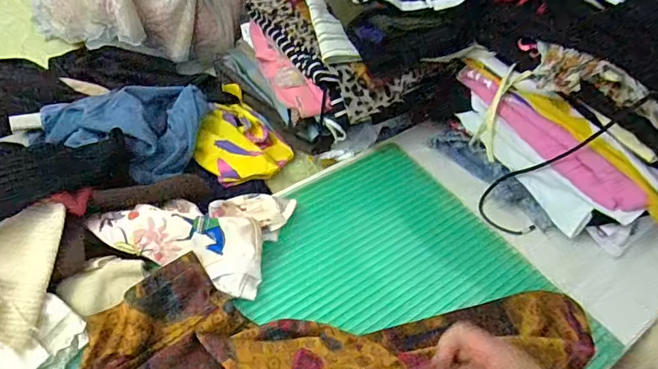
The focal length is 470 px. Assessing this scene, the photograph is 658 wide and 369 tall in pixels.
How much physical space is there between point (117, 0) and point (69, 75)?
17.6 cm

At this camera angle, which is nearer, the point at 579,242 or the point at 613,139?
the point at 613,139

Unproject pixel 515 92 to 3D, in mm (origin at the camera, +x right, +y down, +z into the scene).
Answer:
(260, -132, 693)

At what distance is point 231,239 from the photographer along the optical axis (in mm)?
582

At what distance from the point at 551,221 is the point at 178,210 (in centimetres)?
52.3

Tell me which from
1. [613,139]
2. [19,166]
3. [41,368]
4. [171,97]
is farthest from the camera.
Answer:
[171,97]

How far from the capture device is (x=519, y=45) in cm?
66.2

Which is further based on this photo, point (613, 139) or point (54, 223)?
point (613, 139)

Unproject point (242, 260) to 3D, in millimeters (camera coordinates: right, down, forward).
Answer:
(-108, 93, 576)

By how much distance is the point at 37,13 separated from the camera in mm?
948

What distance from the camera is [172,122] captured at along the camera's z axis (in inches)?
27.33

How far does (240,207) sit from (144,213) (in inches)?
5.29

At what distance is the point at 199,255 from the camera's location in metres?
0.56

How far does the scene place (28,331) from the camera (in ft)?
1.53

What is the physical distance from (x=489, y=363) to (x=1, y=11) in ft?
3.69

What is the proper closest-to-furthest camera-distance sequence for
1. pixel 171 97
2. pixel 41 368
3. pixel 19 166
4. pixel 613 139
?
pixel 41 368 → pixel 19 166 → pixel 613 139 → pixel 171 97

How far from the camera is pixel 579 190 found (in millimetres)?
675

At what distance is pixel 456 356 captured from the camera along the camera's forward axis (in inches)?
18.24

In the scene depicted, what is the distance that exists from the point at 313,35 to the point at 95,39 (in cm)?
40.6

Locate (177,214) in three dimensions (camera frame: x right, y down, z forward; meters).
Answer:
(-0.192, 0.037, 0.579)

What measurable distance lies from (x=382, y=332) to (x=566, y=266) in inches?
12.82

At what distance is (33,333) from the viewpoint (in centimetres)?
47.7

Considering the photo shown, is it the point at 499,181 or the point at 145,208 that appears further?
the point at 499,181
